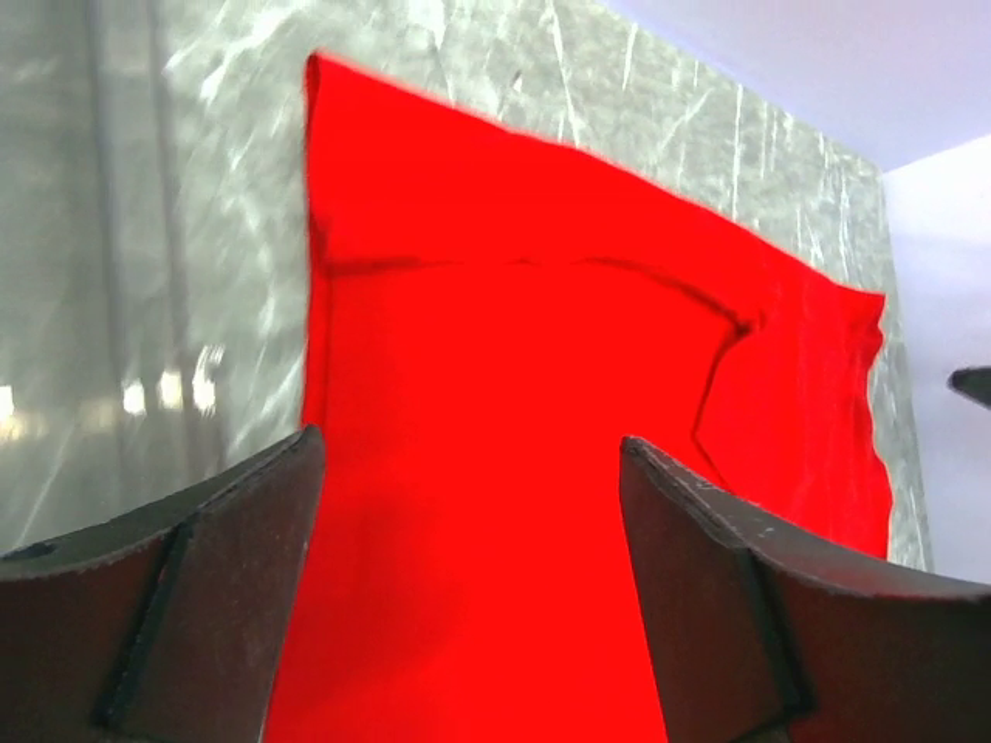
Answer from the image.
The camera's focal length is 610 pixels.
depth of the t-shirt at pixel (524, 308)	35.5cm.
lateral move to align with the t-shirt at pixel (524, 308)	Right: 2.2cm.
